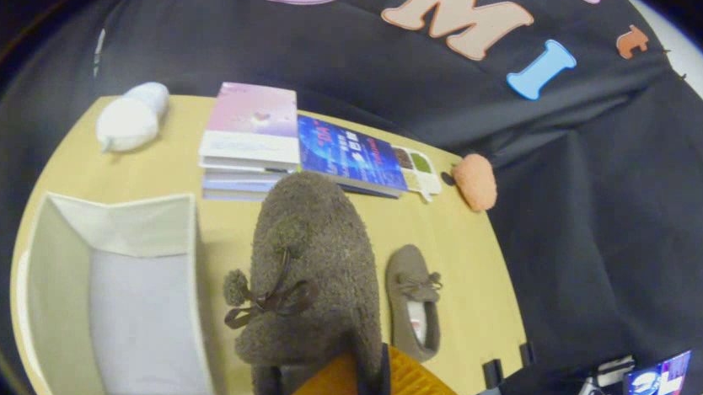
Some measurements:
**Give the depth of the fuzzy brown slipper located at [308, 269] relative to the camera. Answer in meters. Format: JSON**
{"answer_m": 0.118}

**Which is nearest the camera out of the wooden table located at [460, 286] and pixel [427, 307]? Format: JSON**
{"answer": "pixel [427, 307]"}

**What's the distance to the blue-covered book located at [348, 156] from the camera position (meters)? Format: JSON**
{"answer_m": 0.568}

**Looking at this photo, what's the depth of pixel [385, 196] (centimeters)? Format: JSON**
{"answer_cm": 62.7}

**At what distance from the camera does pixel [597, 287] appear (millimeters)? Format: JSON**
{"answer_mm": 762}

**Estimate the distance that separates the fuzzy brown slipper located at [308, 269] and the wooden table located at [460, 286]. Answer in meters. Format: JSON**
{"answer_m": 0.549}

